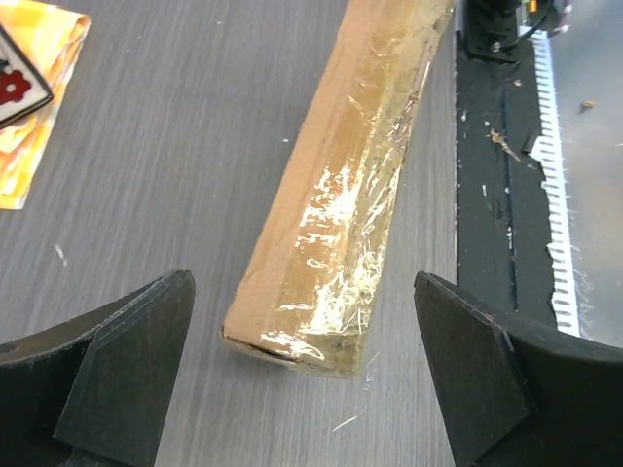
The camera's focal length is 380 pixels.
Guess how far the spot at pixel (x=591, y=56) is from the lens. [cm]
The depth is 50.0 centimeters.
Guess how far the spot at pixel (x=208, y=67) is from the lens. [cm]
The depth is 42.4 centimeters.
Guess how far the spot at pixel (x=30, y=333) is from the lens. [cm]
The depth is 32.0 centimeters.
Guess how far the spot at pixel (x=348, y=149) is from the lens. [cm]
The depth is 20.2 centimeters.
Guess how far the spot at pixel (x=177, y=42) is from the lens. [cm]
The depth is 43.0 centimeters.
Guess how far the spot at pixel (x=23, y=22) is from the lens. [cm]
The depth is 38.7 centimeters.
